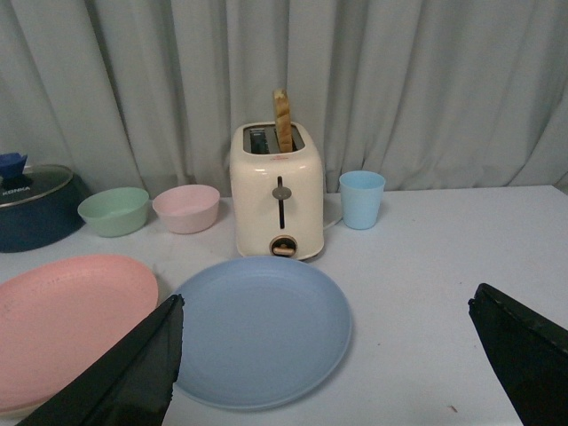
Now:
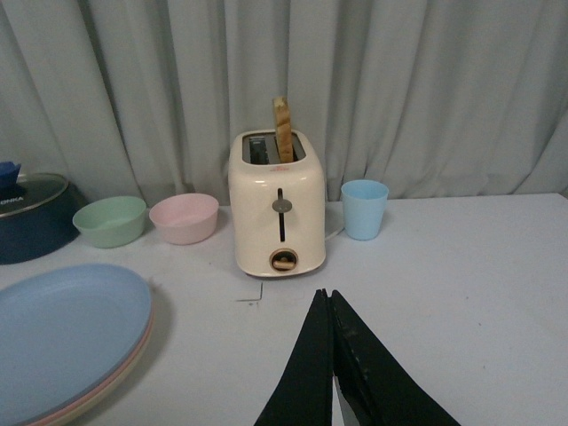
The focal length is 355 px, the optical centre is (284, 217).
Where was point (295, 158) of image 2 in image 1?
[294, 148]
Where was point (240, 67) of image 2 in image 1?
[241, 61]
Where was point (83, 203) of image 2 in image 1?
[88, 194]
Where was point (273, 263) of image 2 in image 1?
[273, 249]
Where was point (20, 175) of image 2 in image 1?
[27, 166]
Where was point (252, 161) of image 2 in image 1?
[253, 151]
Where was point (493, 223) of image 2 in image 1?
[487, 213]
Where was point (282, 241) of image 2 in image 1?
[282, 228]
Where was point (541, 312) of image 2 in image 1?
[531, 296]
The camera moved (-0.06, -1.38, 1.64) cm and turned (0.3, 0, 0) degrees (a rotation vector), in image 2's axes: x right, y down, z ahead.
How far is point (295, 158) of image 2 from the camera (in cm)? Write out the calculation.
Match in image 1: (294, 148)
Lens distortion: small
Corrected for the turn = (294, 148) rotated by (-0.3, 0, 0) degrees = (294, 150)
Disparity in y = 150 - 158 = -8 px, too small to triangulate
Depth ≈ 51.5 cm
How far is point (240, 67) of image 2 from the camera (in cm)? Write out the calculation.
Match in image 1: (241, 61)
Lens distortion: small
Corrected for the turn = (241, 61) rotated by (-0.3, 0, 0) degrees = (241, 63)
Disparity in y = 63 - 67 = -4 px, too small to triangulate
Depth ≈ 55.6 cm
